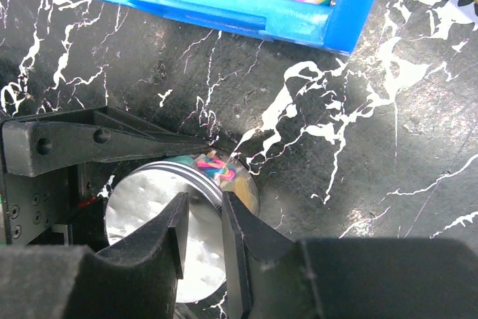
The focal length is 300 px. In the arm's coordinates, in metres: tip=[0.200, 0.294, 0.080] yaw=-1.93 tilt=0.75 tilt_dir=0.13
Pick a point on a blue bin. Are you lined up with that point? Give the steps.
Blue bin: pixel (251, 14)
Spot straight below the gripper: (205, 195)
Gap right in the picture: about 0.019 m
Gap up in the picture: about 0.085 m
Picture right, in the arm's axes = (cos(yaw), sin(yaw)) = (cos(-1.93), sin(-1.93)) = (-0.352, -0.936)
Picture up, in the arm's axes = (-sin(yaw), cos(yaw)) = (0.936, -0.352)
Move = gap right * picture right + gap up * picture up = 0.019 * (-0.352, -0.936) + 0.085 * (0.936, -0.352) = (0.073, -0.048) m
New position = tip + move = (0.200, 0.294) + (0.073, -0.048) = (0.273, 0.246) m
Length of the move = sqrt(0.073^2 + (-0.048)^2) = 0.087 m
Lined up (within 0.02 m)? 0.087 >= 0.02, so no
